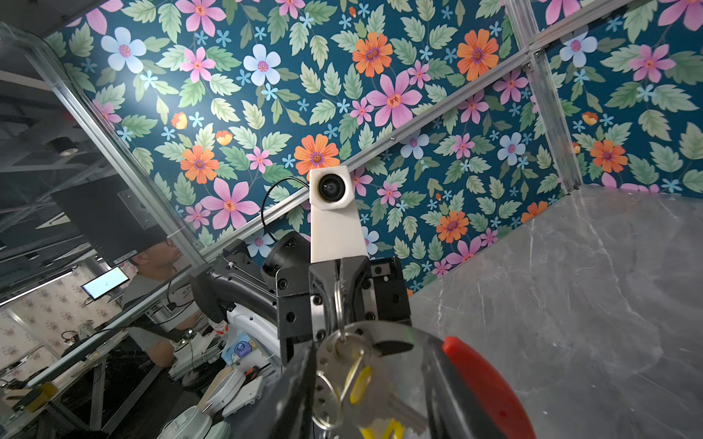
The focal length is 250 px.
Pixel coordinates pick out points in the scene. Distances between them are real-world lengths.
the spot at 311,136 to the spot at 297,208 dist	0.188 meters
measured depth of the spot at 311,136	0.651 meters
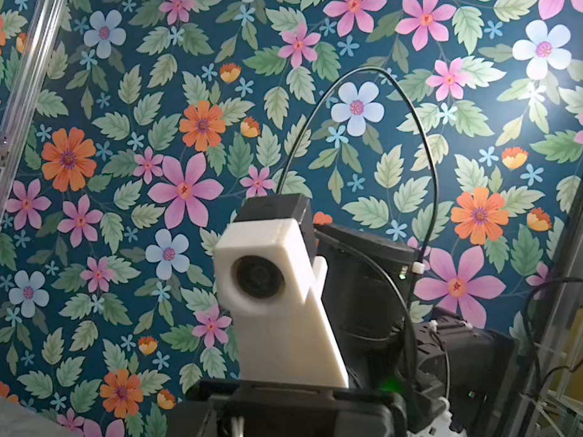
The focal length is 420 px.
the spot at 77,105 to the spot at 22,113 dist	0.109 meters
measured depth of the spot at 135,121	0.781 meters
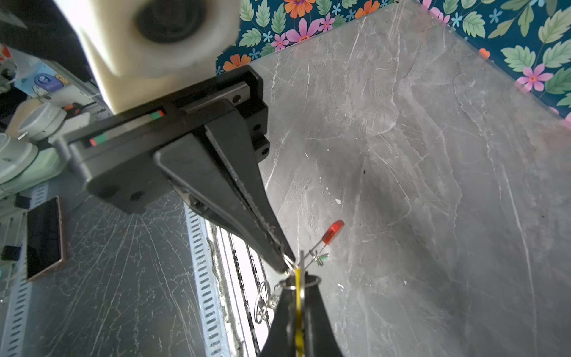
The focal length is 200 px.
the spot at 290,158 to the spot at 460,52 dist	0.541 meters
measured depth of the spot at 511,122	0.451 meters
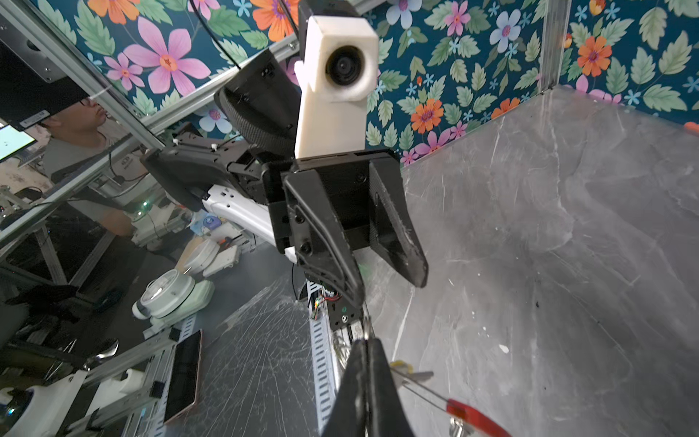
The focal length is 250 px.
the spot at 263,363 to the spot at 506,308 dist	0.472 meters
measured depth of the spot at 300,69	0.149 meters
